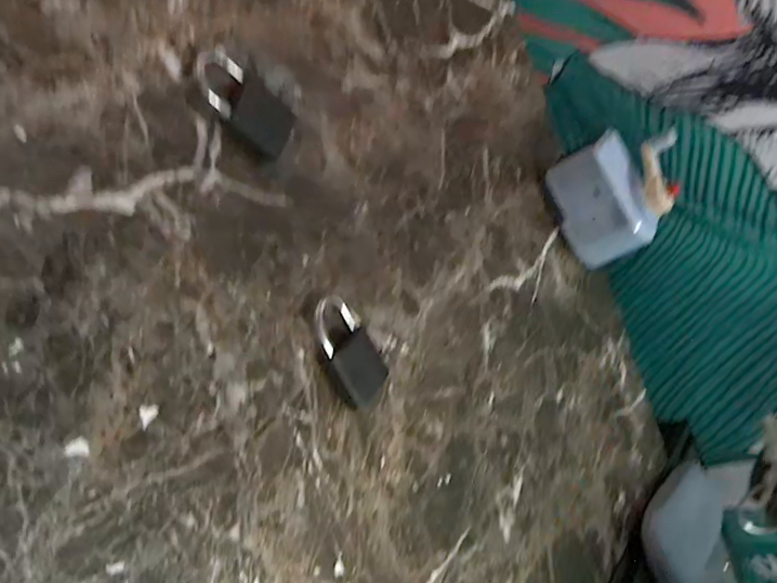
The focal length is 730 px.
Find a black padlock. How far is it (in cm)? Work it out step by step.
Location: (354, 362)
Edge pixels: (320, 302), (375, 402)
Span in the image = √((375 - 320)² + (402 - 302)²) = 114 px
True span ≈ 5.3 cm
Distance from the camera = focal length × true span / span in the image = 730 × 5.3 / 114 = 33.9 cm
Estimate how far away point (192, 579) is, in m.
0.270
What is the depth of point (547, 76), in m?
0.720
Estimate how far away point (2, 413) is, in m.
0.232
